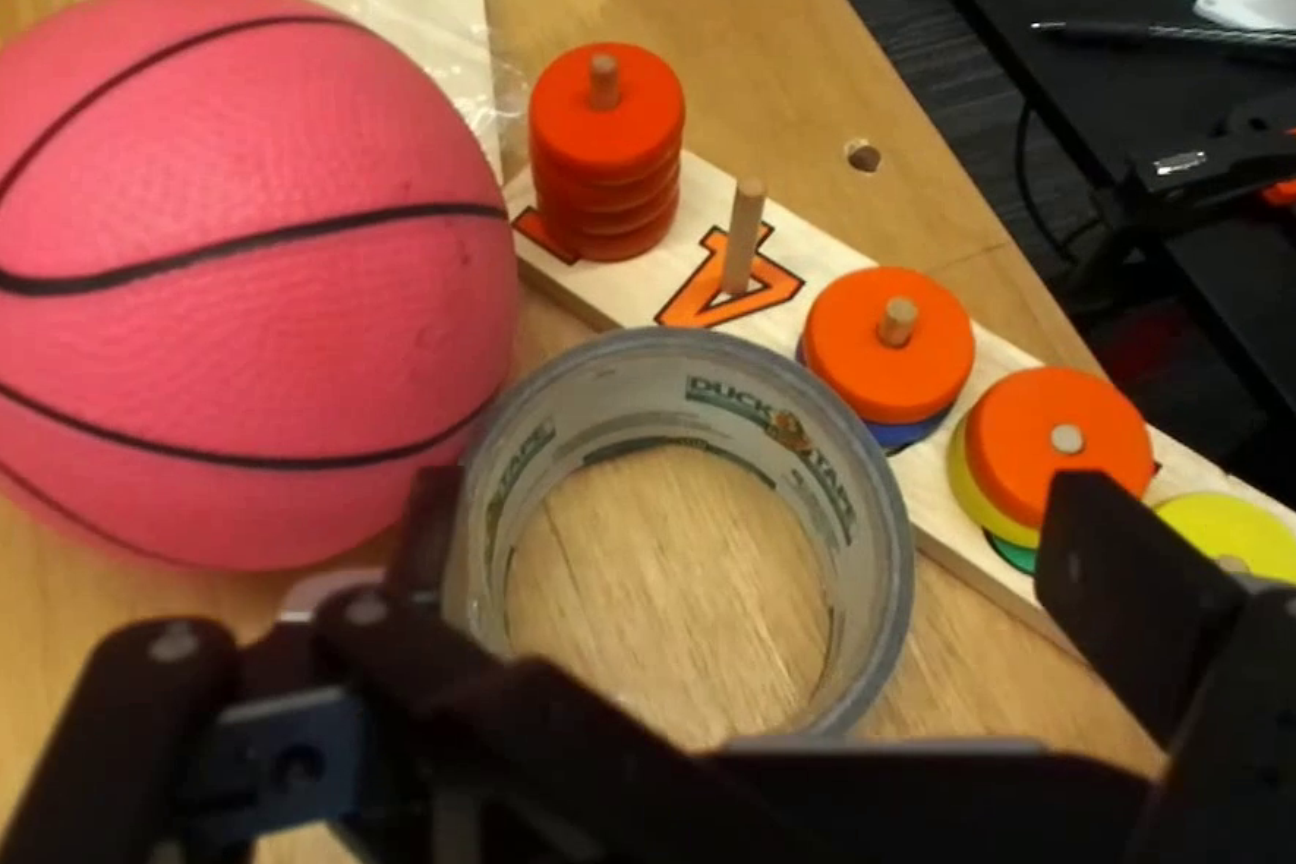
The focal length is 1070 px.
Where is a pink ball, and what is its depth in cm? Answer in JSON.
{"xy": [213, 276], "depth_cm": 16.6}
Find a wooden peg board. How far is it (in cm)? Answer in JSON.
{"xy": [937, 494], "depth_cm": 24.3}
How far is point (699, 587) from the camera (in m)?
0.250
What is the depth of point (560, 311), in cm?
28.5
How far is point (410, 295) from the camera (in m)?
0.182
